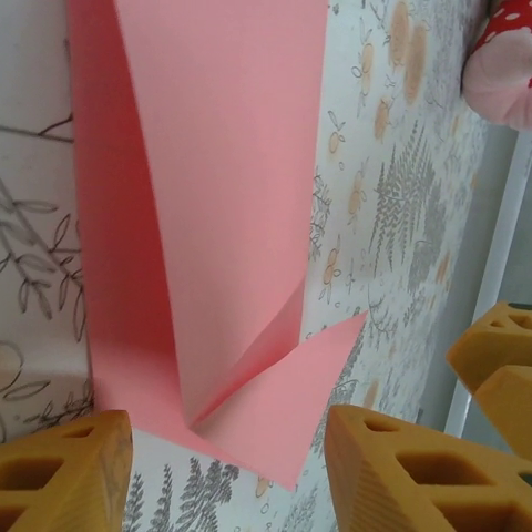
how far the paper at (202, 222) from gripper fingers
4.7 cm
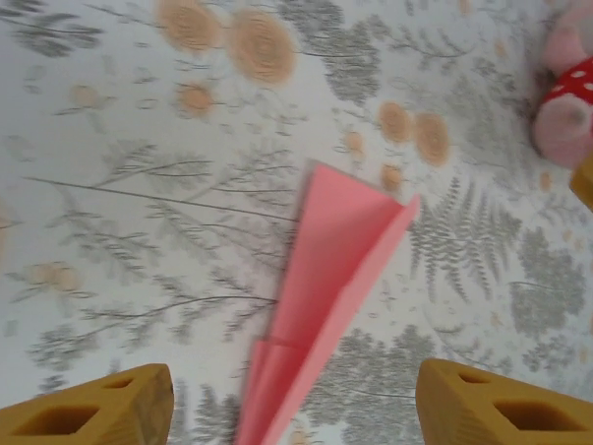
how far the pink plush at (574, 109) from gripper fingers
36.3 cm
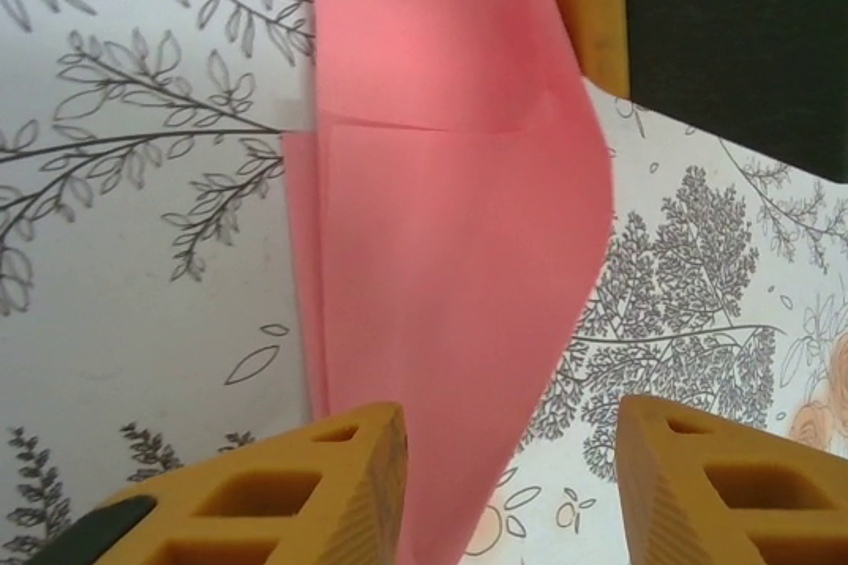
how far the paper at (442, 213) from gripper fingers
4.5 cm
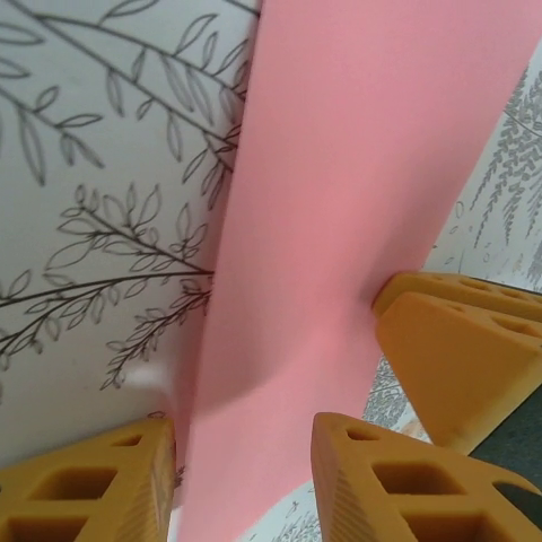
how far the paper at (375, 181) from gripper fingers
6.7 cm
